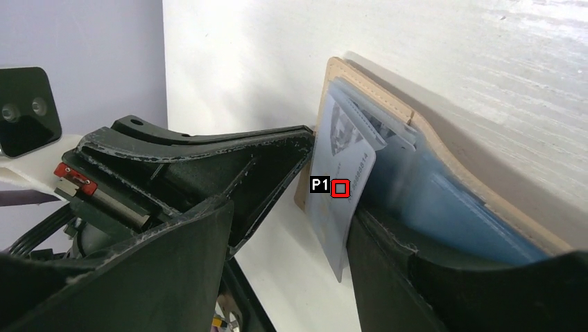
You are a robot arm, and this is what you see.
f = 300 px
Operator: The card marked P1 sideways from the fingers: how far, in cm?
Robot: right by 2.5 cm
